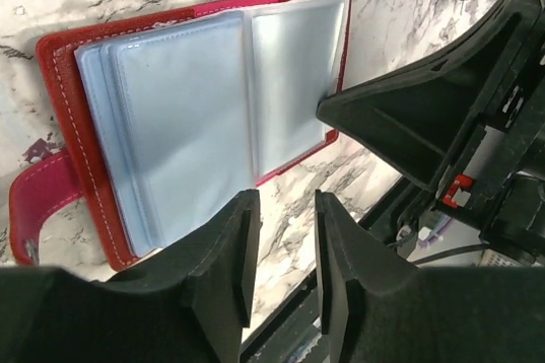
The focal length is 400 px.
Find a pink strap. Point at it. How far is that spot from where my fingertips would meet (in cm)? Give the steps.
Where the fingertips would meet: at (286, 200), depth ≈ 14.9 cm
Pink strap: at (48, 186), depth ≈ 14.0 cm
Forward = object depth − fingertip depth = 14.0 − 14.9 = -0.9 cm
Right of the fingertips ≈ -8.5 cm
Down from the fingertips ≈ -0.6 cm
Straight-line distance = √(forward² + right² + down²) = √((-0.9)² + (-8.5)² + (-0.6)²) = 8.6 cm
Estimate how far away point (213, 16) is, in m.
0.161
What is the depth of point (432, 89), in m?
0.196
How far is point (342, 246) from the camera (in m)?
0.090
